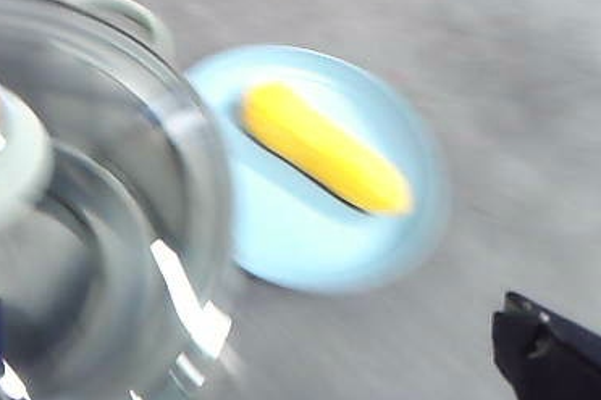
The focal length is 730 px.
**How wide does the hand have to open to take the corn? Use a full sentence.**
The span of the corn from edge to edge is 3.9 centimetres.

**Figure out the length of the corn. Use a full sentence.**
From one end to the other, the corn is roughly 13.9 centimetres.

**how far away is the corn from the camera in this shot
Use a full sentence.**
The distance from the camera to the corn is 50.1 centimetres.

